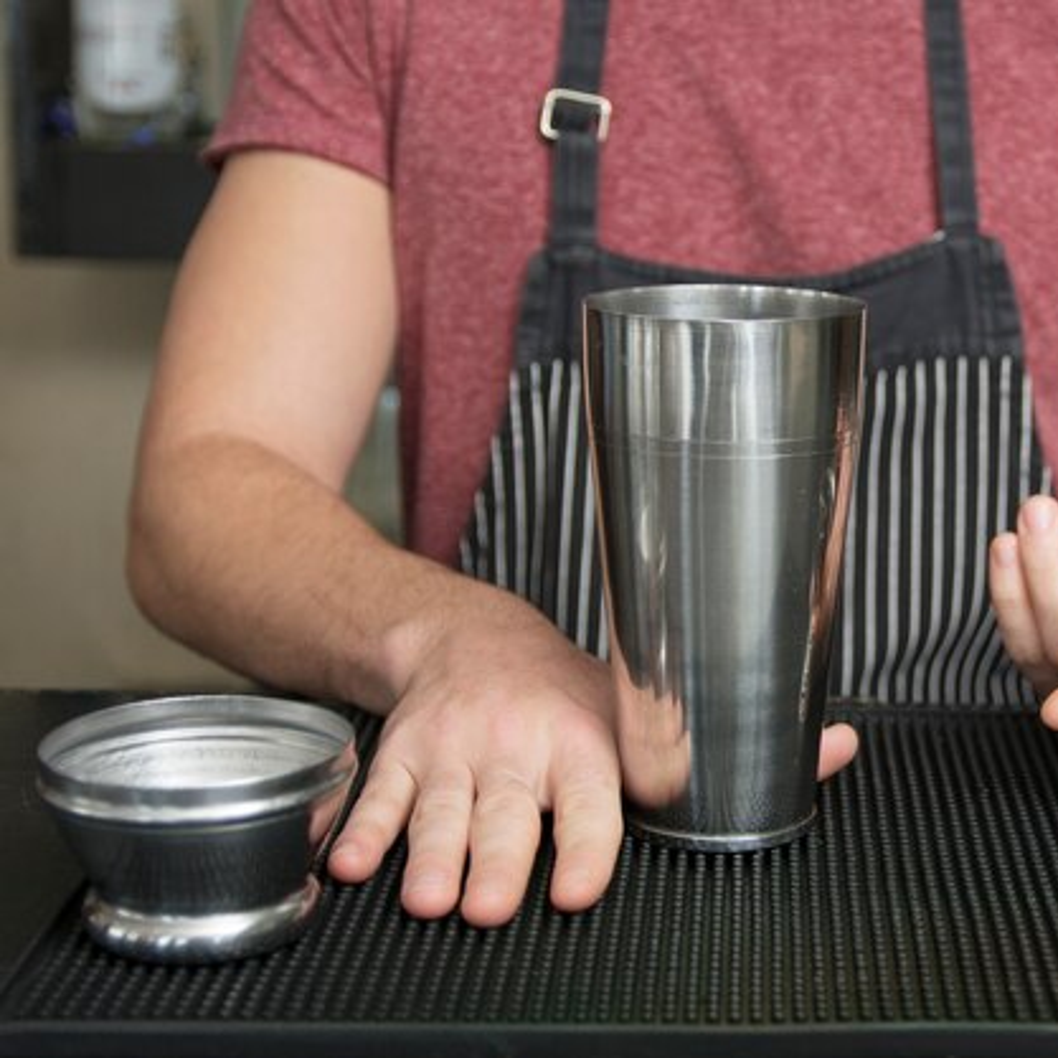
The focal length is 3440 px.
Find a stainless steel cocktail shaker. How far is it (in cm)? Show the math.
Pixel: (721, 544)
Opposite edges: (721, 848), (726, 285)
Size in the image = √((726 − 721)² + (848 − 285)²) = 563 px
Physical size ≈ 17.2 cm
Distance = focal length × physical size ÷ size in the image = 3440 × 17.2 ÷ 563 = 105.1 cm
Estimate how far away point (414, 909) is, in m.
1.01
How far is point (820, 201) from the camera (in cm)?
149.0
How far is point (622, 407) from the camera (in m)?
1.04
